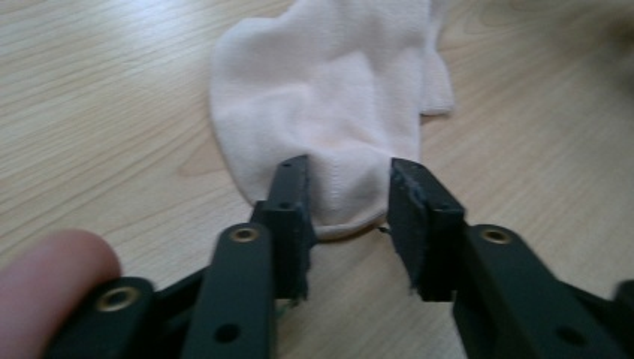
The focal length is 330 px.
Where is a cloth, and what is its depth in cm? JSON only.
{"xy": [329, 72], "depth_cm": 13.1}
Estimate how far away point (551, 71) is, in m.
0.168
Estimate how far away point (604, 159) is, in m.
0.144
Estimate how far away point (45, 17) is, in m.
0.138
